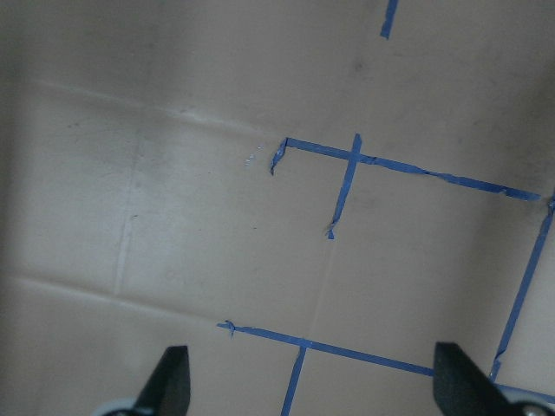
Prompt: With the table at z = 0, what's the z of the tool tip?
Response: 0.332 m

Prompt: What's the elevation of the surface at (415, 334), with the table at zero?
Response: 0.000 m

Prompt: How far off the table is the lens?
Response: 0.480 m

